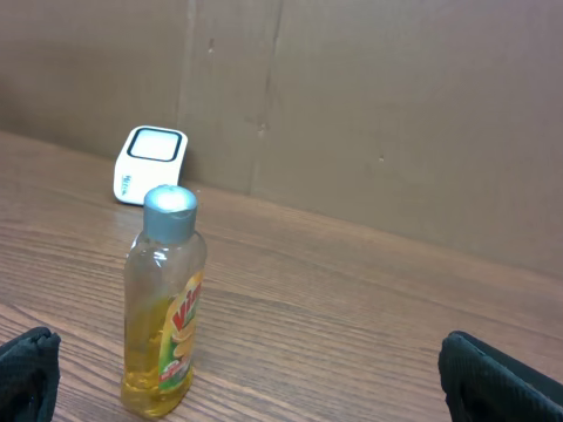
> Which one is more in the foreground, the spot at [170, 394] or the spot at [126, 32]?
The spot at [170, 394] is in front.
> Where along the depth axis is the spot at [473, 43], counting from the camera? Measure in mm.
Estimated at 512 mm.
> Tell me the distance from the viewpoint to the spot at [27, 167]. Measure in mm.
The spot at [27, 167] sits about 592 mm away.
